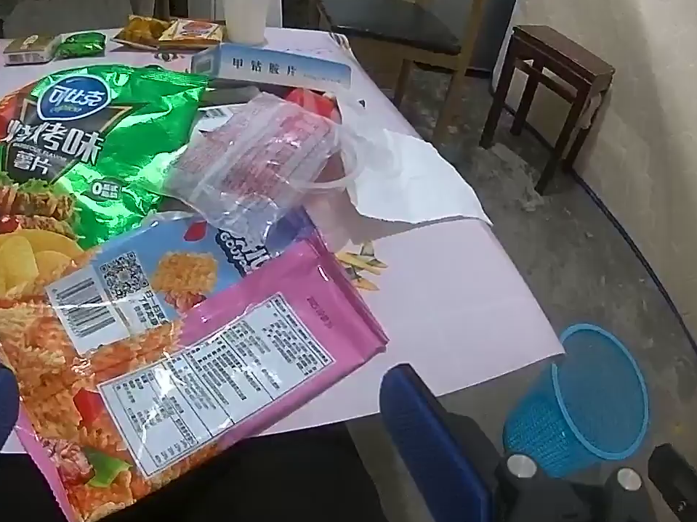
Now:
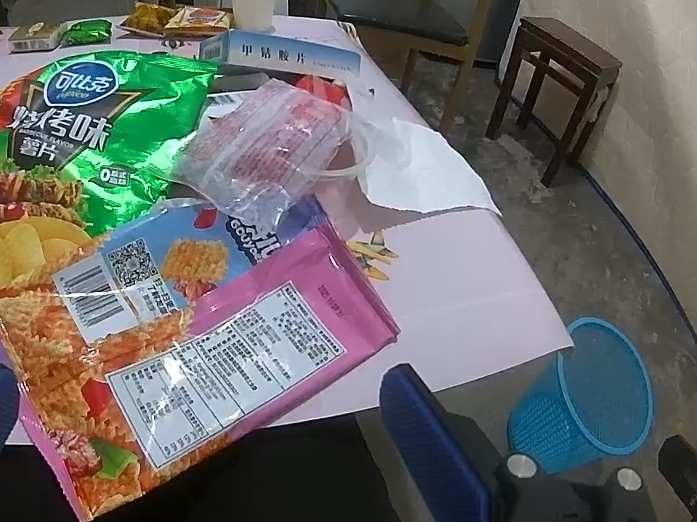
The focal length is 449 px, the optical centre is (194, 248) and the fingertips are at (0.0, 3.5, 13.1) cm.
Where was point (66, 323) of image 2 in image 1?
[59, 334]
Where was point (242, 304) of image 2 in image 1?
[232, 315]
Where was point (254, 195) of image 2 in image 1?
[243, 208]
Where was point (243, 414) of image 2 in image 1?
[233, 423]
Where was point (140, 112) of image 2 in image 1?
[132, 126]
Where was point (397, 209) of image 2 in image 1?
[387, 220]
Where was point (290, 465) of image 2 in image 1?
[284, 472]
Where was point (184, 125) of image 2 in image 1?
[175, 139]
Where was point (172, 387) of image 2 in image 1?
[163, 396]
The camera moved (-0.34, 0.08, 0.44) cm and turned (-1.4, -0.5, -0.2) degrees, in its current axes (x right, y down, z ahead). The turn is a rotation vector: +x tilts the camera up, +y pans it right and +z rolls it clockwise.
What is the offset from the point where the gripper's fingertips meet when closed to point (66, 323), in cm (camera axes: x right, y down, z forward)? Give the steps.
Same point in image 1: (59, 334)
Lens distortion: small
Without the rotation = (59, 334) rotated by (1.4, 0.5, 0.2) degrees = (64, 322)
Shift in x = 64 - 66 = -2 px, too small to triangulate
Depth by eye ≈ 23.1 cm
Right of the camera ≈ -6.9 cm
Down from the camera ≈ 4.0 cm
From the fingertips = (right, down, depth) - fingertips = (-6.9, 4.0, 23.1) - (0.0, 3.5, 13.1) = (-6.9, 0.5, 10.0) cm
Would the fingertips close on that exact spot? no
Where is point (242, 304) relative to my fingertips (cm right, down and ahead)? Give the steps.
Same point in image 1: (232, 315)
Lens distortion: small
Without the rotation = (232, 315) rotated by (1.4, 0.5, 0.2) degrees = (236, 304)
Shift in x = 236 - 242 = -6 px, too small to triangulate
Depth by eye ≈ 25.5 cm
Right of the camera = (x - centre x) * depth / focal length = (242 - 194) * 25.5 / 449 = 2.7 cm
Down from the camera = (y - centre y) * depth / focal length = (304 - 248) * 25.5 / 449 = 3.2 cm
From the fingertips = (right, down, depth) - fingertips = (2.7, 3.2, 25.5) - (0.0, 3.5, 13.1) = (2.7, -0.3, 12.4) cm
Would the fingertips close on that exact spot? no
